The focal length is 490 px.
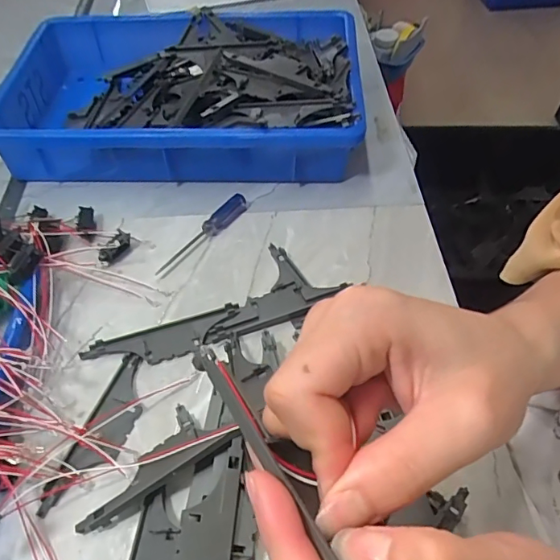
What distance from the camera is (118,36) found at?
24.95 inches

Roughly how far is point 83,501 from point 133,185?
1.030ft

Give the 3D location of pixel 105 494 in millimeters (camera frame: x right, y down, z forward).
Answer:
(-115, 140, 298)

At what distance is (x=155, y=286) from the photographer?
1.374ft

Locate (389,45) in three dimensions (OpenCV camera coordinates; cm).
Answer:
(23.7, -51.3, 120.0)

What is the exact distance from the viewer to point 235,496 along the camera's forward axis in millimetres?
276

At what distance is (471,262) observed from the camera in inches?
46.91

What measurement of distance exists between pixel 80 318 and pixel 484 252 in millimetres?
1033

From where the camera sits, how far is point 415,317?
0.15 metres

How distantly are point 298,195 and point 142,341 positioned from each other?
0.23 metres

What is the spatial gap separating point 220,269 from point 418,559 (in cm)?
33.6

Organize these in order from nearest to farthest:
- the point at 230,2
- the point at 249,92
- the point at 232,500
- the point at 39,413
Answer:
the point at 232,500, the point at 39,413, the point at 249,92, the point at 230,2

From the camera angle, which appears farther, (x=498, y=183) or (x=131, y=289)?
(x=498, y=183)

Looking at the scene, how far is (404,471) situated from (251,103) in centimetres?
44.9

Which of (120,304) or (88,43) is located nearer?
(120,304)

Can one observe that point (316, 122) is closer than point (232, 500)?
No

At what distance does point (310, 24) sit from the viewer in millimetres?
620

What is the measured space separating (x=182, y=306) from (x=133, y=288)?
0.05 metres

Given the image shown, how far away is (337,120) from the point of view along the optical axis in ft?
1.55

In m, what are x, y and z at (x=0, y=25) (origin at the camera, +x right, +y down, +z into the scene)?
(-0.469, -0.420, 0.850)

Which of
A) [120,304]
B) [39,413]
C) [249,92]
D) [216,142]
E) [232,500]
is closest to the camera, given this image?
[232,500]

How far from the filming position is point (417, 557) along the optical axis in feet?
0.38

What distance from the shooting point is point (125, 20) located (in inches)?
24.18
